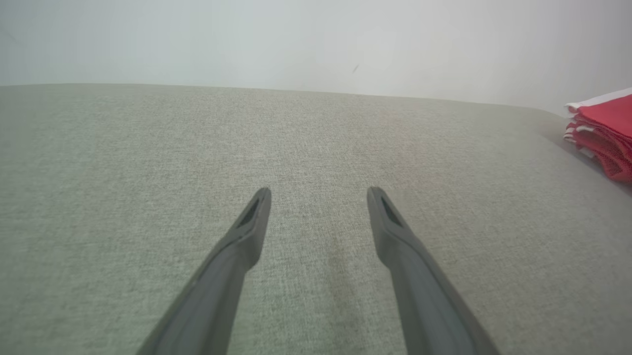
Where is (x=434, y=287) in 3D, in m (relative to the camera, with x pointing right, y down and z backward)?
(0.032, 0.027, -0.062)

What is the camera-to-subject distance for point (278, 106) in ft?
0.89

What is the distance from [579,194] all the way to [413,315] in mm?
289

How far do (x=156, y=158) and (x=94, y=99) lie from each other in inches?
5.78

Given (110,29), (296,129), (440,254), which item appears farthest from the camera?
(110,29)

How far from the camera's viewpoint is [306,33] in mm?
444

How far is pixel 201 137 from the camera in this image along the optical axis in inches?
7.88

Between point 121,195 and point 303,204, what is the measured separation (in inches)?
4.50

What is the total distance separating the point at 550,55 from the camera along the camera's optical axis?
590mm

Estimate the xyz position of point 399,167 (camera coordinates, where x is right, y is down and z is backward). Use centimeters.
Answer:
(7.3, -1.7, -20.7)

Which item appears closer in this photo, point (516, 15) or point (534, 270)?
point (534, 270)

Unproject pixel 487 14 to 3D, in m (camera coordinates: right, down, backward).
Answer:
(0.371, -0.378, -0.493)

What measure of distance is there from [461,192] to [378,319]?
135mm

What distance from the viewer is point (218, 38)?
415 millimetres

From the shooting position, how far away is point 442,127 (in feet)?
0.95

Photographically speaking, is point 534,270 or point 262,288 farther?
point 534,270

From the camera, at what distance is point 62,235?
12.0 cm

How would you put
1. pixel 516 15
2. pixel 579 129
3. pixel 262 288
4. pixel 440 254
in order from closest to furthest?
1. pixel 262 288
2. pixel 440 254
3. pixel 579 129
4. pixel 516 15

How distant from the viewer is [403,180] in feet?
0.64

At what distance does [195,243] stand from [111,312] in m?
0.04

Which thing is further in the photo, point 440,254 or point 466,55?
point 466,55

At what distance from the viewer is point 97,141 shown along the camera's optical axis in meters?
0.18

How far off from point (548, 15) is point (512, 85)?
0.549ft
